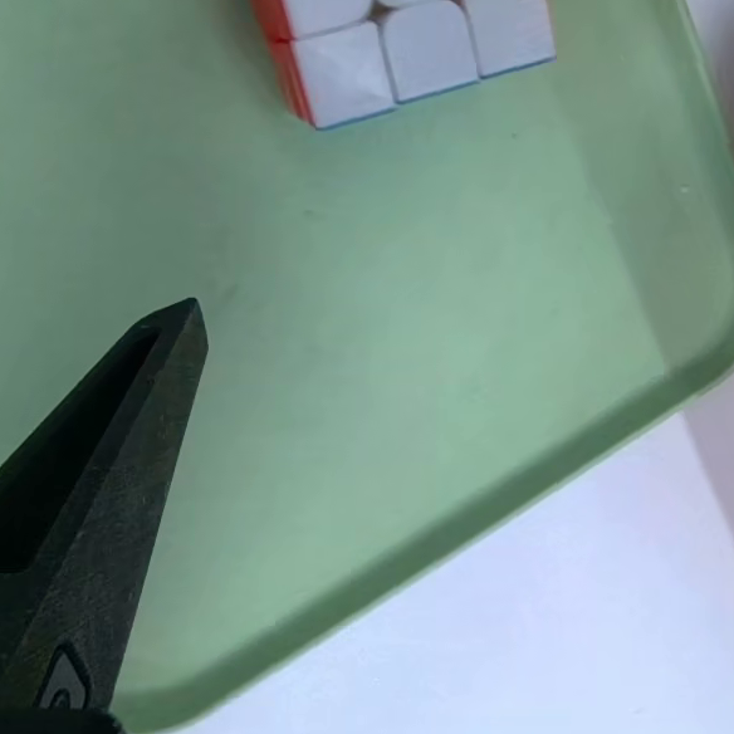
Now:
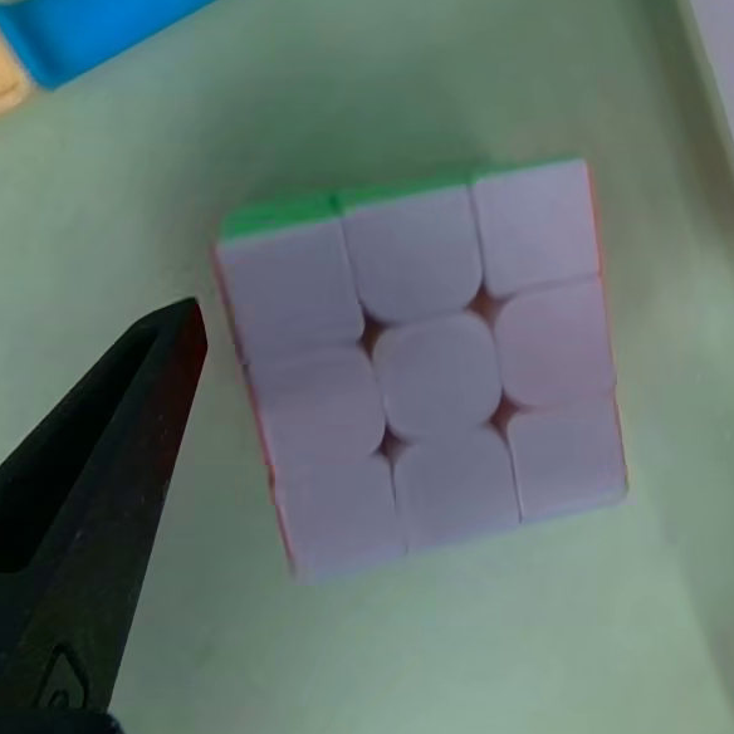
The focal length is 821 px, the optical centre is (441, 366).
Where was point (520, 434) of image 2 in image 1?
[474, 4]
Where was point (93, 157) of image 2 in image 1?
out of view
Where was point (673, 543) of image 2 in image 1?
[598, 195]
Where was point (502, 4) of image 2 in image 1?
out of view
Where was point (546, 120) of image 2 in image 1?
out of view
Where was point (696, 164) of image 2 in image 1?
out of view
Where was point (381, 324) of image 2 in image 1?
out of view
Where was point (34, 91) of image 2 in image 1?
out of view
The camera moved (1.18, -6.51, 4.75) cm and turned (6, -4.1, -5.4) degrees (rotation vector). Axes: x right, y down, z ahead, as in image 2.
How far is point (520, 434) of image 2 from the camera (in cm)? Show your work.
In image 1: (474, 4)
Lens distortion: small
With the camera's turn undone = (474, 4) rotated by (-6, 4.1, 5.4) degrees = (560, 108)
Shift in y = 108 − 434 = -326 px
Pixels from centre = 108 − 366 = -258 px
Depth = (focal length × move down − pixels from centre × move ahead) ÷ shift = (821 × (-6.51) − (-258) × 4.75) ÷ (-326) = (-5344.71 − (-1225.5)) ÷ (-326) = -4119.21 ÷ (-326) = 12.6 cm
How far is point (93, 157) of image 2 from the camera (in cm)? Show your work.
In image 1: out of view, so can't triangulate
Depth by eye ≈ 15.6 cm
